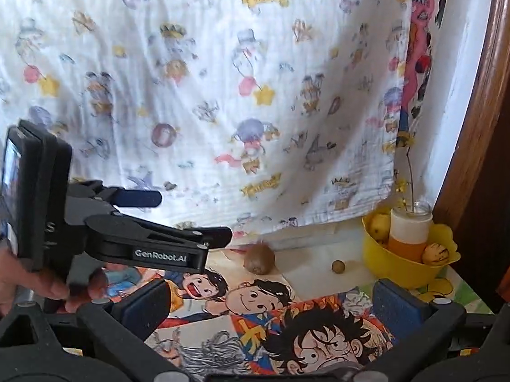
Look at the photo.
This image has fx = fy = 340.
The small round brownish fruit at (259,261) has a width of 0.055 meters.
